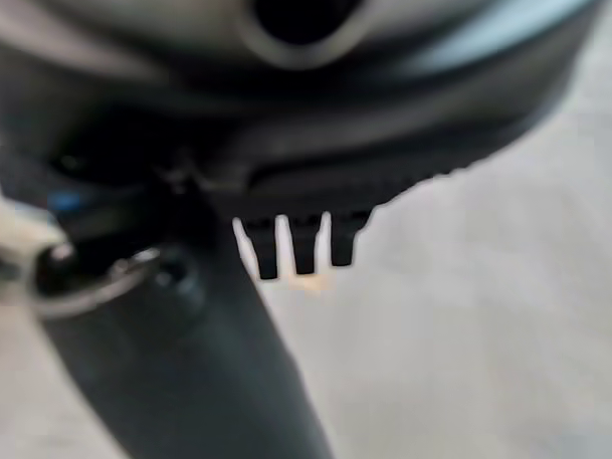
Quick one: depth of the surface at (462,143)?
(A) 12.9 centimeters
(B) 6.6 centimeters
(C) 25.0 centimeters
(B) 6.6 centimeters

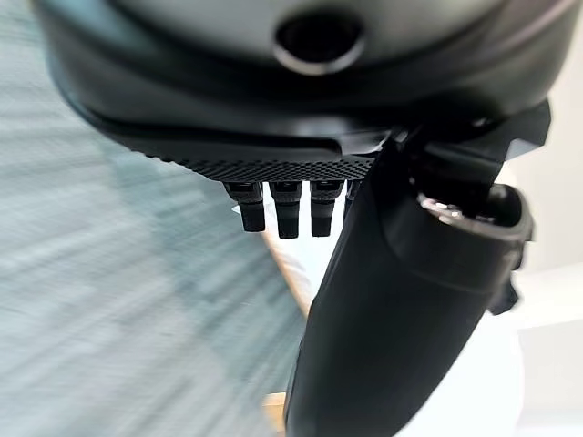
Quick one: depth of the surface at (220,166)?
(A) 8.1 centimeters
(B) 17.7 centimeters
(A) 8.1 centimeters

